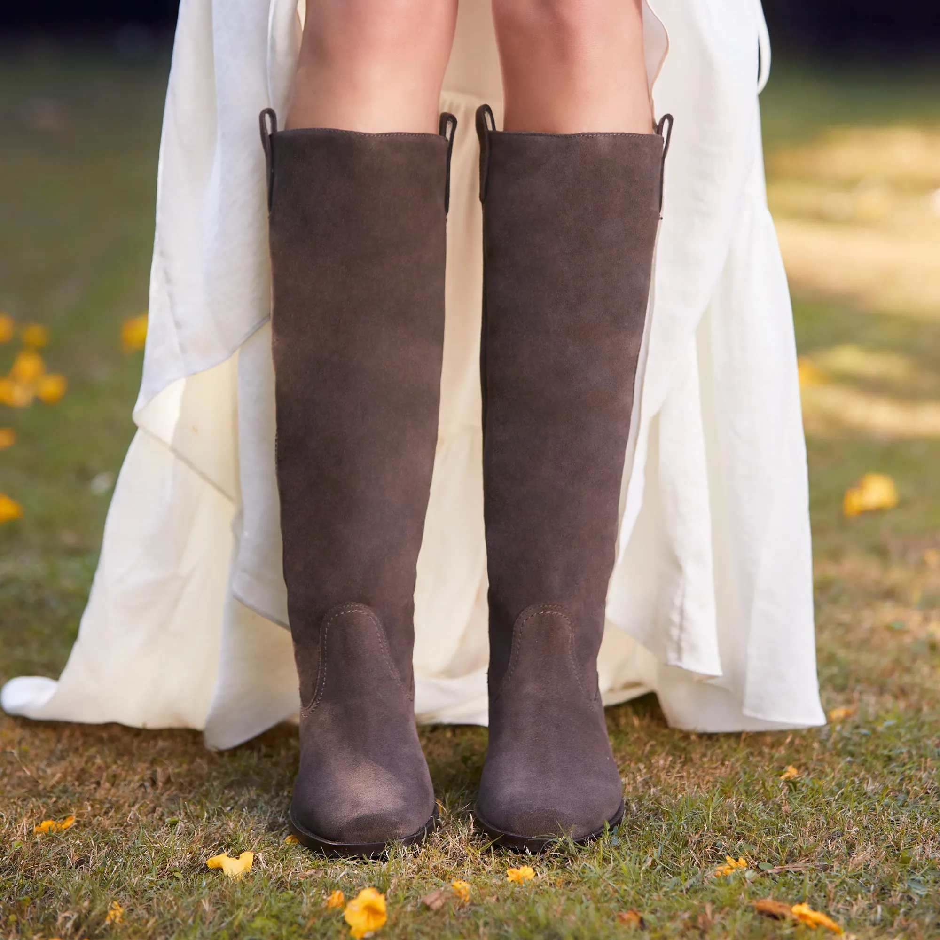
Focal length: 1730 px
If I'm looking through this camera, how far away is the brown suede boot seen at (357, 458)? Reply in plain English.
Somewhere near 109.8 cm.
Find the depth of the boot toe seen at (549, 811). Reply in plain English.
Depth: 107.5 cm.
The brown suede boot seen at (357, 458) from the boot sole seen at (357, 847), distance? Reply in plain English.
The distance is about 24.2 cm.
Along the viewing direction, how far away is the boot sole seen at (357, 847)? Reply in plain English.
I'd estimate 107.0 cm.
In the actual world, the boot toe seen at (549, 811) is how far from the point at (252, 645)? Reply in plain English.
~27.3 cm
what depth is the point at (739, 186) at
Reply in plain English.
It's roughly 116.1 cm from the lens.
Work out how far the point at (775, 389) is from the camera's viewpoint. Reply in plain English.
121.5 cm or so.
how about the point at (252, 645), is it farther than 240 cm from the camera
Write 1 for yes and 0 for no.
0
